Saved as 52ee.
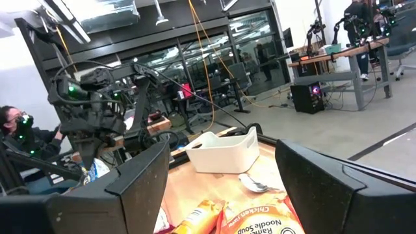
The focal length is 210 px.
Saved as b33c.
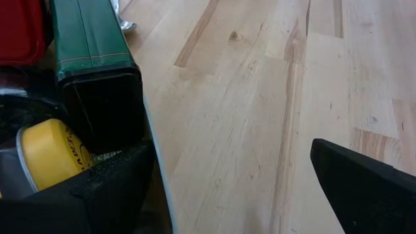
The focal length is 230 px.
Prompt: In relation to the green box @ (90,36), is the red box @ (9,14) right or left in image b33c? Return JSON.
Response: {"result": "left"}

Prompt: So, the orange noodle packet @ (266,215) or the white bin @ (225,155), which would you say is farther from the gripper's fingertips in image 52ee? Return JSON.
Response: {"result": "white bin"}

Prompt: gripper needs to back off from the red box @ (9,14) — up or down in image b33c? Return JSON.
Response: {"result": "down"}

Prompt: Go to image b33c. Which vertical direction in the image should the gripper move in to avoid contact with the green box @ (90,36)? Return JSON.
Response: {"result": "down"}

